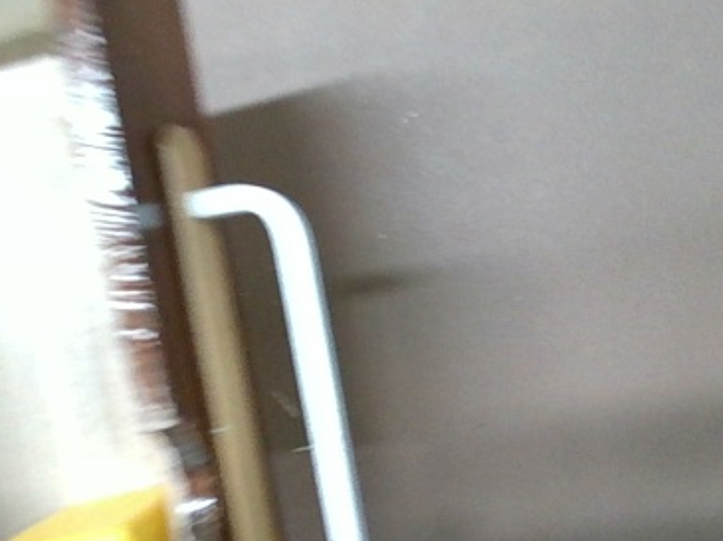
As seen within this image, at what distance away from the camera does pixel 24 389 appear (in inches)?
10.63

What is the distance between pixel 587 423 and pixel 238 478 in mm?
190

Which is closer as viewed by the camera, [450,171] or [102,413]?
[102,413]

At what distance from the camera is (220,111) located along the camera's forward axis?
375 mm

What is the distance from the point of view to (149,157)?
208 millimetres

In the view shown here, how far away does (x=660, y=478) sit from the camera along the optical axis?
342 mm

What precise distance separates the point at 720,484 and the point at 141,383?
267mm

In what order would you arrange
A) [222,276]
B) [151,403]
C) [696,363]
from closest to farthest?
[151,403]
[222,276]
[696,363]

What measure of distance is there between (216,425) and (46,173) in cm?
11.6

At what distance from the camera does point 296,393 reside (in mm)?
374

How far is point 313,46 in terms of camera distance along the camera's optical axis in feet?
1.198

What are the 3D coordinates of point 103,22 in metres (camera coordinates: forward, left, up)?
(0.199, 0.066, 0.063)

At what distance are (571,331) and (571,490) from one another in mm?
74

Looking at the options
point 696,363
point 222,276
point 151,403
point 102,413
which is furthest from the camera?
point 696,363

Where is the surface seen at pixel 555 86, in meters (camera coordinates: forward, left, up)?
(0.345, -0.084, 0.079)

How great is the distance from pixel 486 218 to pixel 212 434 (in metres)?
0.186

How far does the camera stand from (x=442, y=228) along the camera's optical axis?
0.357 metres

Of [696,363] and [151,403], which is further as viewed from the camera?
[696,363]

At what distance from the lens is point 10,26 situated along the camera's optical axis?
0.247m

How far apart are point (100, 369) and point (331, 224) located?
139 mm

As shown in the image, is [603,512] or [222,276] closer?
[222,276]

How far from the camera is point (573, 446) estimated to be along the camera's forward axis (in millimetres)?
349

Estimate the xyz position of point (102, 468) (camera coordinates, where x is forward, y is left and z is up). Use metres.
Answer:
(0.267, 0.093, -0.071)
